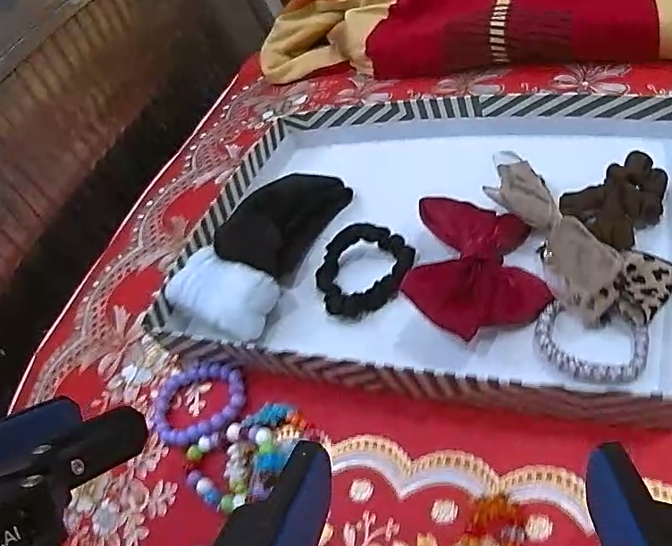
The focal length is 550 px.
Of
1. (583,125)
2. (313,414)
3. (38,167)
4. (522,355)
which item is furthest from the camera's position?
(38,167)

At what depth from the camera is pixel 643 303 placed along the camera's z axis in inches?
9.83

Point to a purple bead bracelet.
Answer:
(200, 399)

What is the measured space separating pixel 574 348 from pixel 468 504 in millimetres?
95

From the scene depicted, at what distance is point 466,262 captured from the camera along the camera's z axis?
11.49 inches

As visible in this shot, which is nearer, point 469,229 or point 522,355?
point 522,355

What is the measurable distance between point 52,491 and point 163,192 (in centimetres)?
46.2

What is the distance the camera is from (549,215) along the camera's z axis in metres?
0.289

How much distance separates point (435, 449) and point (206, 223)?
24.7 centimetres

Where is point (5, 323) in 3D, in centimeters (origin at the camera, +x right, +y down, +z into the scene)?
(-38.4, 4.7, 55.0)

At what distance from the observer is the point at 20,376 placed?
0.558m

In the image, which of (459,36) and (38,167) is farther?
(38,167)

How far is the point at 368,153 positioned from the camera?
44.1cm

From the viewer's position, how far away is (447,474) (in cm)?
24.8

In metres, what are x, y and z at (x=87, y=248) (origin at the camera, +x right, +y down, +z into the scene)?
(-0.313, -0.034, 0.641)

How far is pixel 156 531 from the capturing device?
0.295 m

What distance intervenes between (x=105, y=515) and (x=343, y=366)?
0.200 m

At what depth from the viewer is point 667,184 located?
0.297 metres

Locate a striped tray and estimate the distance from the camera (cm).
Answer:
(427, 382), 25.2 cm
